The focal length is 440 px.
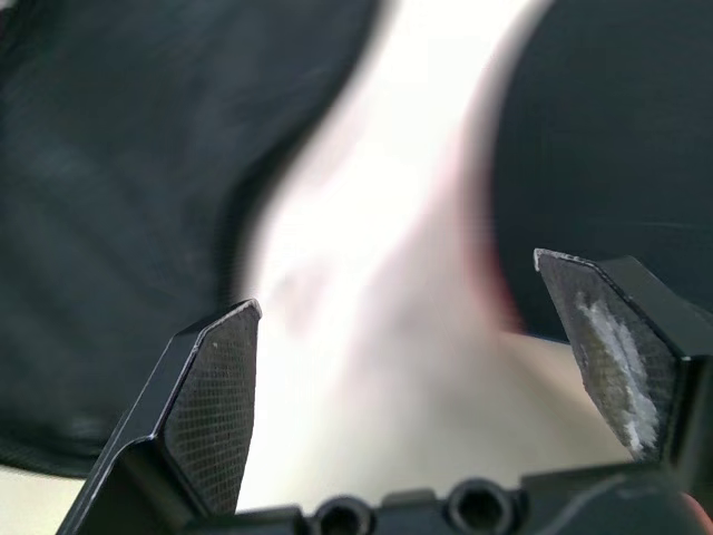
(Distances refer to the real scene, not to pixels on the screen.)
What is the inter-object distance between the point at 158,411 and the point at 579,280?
0.08m

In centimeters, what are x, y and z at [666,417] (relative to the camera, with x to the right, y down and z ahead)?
(4.5, 2.2, 6.2)

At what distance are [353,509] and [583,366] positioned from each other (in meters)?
0.06

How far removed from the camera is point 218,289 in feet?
0.44

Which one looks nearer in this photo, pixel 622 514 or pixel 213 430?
pixel 622 514

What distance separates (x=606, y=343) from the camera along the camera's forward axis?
0.252ft

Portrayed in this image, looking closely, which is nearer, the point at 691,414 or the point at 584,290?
the point at 691,414

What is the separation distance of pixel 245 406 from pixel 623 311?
71 mm

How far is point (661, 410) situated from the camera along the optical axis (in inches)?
2.50

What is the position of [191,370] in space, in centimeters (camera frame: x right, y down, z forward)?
(-2.6, 1.7, 7.0)

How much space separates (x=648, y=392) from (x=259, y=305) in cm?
9.1

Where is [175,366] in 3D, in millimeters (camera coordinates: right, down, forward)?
(-28, 16, 71)

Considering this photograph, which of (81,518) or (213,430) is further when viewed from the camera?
(213,430)

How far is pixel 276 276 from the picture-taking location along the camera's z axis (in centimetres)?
13.5

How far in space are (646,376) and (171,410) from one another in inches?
2.81

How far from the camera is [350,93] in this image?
148 mm

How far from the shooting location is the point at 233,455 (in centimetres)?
7.8

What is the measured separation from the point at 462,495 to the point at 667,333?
0.121ft

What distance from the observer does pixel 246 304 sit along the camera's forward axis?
10.5 centimetres

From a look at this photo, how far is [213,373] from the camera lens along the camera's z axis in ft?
0.26

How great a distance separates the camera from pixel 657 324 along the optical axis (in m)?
0.06
